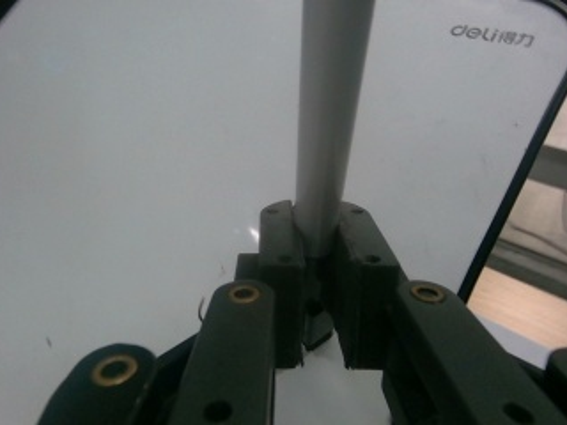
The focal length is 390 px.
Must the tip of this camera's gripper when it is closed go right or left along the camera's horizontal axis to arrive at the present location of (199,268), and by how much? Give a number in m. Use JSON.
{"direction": "left", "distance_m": 0.041}

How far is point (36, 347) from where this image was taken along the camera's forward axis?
0.165 m

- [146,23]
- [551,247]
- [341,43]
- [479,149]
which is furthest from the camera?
[551,247]

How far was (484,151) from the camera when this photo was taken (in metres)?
0.133

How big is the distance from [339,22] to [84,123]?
203 millimetres

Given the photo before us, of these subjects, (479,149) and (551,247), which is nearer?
(479,149)

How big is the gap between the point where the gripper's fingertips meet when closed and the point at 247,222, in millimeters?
49

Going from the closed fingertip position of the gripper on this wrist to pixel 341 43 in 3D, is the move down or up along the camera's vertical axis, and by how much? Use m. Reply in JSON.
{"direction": "up", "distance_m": 0.037}

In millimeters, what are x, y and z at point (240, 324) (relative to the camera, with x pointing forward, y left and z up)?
(64, 7, -19)

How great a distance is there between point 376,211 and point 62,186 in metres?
0.166

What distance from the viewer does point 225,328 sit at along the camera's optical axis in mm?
63

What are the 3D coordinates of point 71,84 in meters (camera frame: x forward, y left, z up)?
(0.242, 0.135, 0.082)

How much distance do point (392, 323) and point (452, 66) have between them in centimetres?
11.6

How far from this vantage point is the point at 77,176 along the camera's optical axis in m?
0.204

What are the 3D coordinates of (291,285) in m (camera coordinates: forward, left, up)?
(0.079, -0.002, -0.015)

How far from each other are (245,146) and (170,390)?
0.406 ft

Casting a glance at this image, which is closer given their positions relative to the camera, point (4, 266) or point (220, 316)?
point (220, 316)

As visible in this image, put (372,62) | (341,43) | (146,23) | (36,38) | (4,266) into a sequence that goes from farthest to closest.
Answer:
(36,38) → (146,23) → (4,266) → (372,62) → (341,43)

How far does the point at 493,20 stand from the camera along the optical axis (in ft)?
0.494

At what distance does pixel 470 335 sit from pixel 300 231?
0.150 feet

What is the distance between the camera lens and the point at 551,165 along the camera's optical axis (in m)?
1.450

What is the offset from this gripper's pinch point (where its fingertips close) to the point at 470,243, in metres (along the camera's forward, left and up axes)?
(0.012, -0.053, -0.001)

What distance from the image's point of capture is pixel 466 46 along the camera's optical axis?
151 mm

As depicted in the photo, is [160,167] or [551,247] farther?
[551,247]

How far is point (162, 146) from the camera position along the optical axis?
19.0 centimetres

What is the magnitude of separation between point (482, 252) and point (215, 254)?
0.315 ft

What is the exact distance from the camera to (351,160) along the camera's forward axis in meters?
0.151
